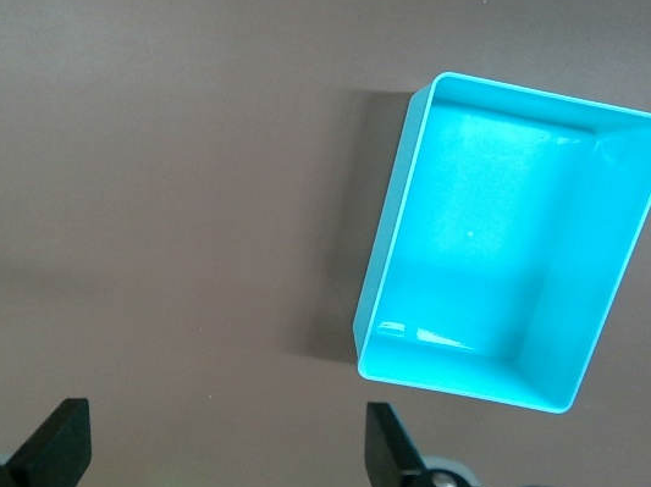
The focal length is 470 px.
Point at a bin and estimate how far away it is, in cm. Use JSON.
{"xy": [498, 241], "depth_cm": 57.4}
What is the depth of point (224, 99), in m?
0.543
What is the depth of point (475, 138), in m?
0.548
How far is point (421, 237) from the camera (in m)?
0.576
